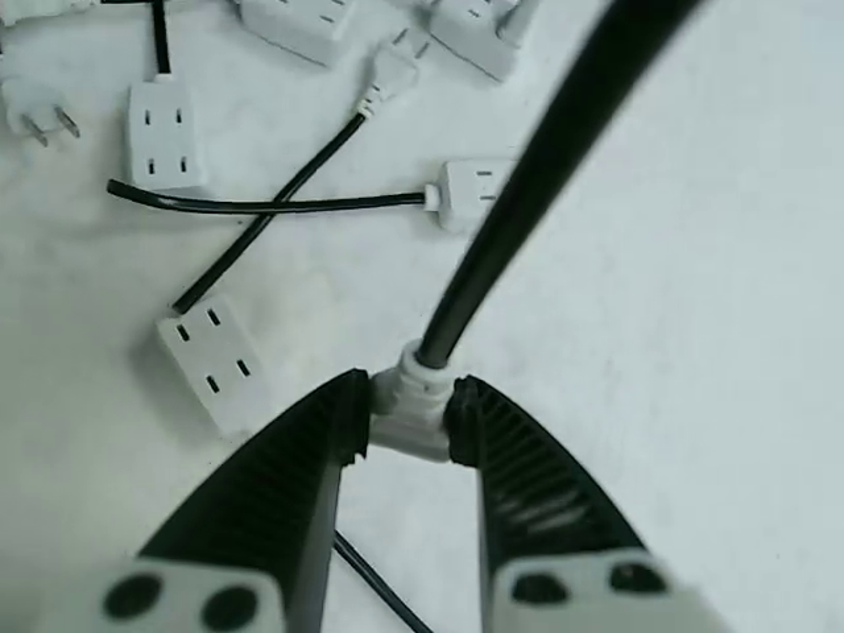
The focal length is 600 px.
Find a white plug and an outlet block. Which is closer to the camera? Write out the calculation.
White plug: pixel (412, 420), depth ≈ 12.6 cm
Outlet block: pixel (212, 360), depth ≈ 23.4 cm
Depths: 12.6 < 23.4
Answer: white plug
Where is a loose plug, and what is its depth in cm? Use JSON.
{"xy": [33, 114], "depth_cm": 24.1}
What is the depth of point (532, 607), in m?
0.073
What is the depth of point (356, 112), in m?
0.281
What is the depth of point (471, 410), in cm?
12.2
